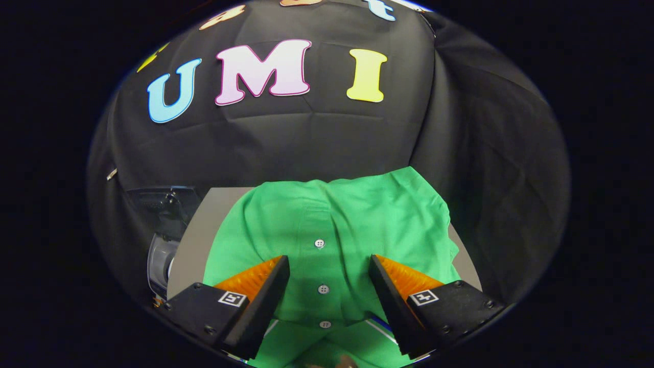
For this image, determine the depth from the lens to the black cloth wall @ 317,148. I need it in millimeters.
Looks like 648 mm.

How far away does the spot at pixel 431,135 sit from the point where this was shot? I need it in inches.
23.8 in or so.

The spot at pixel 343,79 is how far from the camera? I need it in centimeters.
It's 47.4 cm away.

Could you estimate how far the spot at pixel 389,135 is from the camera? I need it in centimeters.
About 65.4 cm from the camera.

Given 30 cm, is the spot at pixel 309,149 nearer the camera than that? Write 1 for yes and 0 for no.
0

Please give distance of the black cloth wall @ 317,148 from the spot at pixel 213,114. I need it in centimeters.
Approximately 44.8 cm.

